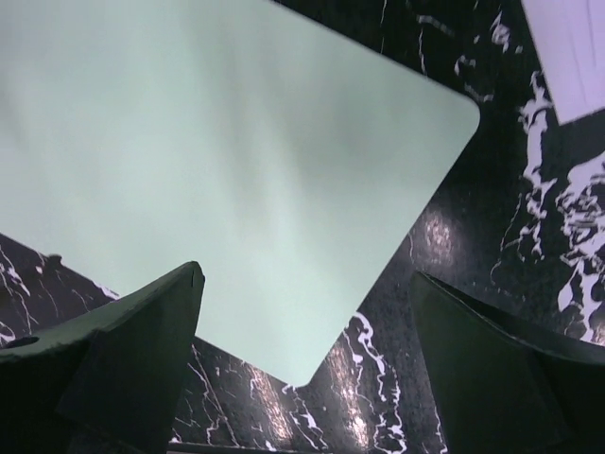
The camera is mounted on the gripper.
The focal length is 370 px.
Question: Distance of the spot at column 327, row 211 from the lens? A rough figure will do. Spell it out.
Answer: Two hundred five millimetres.

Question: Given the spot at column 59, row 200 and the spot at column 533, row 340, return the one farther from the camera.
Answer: The spot at column 59, row 200.

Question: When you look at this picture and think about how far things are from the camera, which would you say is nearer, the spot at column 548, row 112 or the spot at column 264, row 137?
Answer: The spot at column 548, row 112.

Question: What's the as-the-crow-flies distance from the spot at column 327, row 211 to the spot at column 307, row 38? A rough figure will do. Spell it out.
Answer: Eighty-seven millimetres.

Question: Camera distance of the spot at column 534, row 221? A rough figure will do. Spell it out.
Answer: One hundred eighty millimetres.

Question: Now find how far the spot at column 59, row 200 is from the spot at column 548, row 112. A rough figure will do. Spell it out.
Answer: Two hundred ninety-three millimetres.

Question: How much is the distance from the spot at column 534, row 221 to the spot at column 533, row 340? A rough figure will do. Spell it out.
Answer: One hundred twenty-three millimetres.

